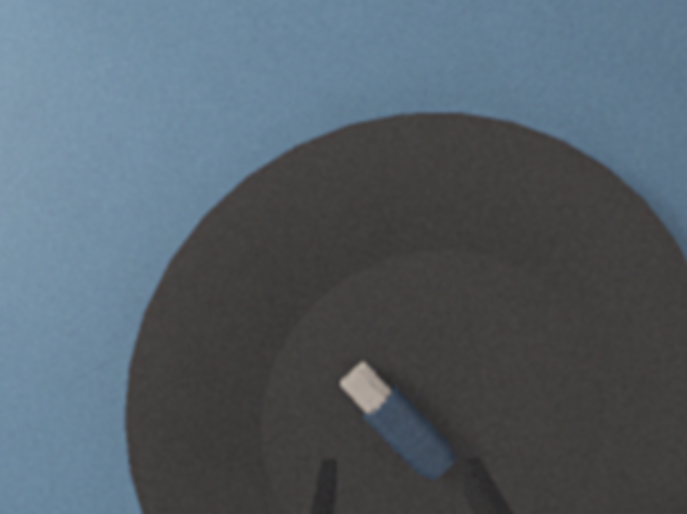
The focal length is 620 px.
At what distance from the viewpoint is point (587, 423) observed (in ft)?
0.771

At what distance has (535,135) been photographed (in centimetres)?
22.7

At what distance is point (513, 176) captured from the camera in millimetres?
229

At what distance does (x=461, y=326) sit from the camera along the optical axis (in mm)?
235

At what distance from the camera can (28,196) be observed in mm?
236

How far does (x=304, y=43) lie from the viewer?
24.0 cm

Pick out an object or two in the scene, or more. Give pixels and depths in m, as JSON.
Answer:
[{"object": "plug", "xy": [400, 423], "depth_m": 0.221}, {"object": "plate", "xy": [470, 331], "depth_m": 0.235}]
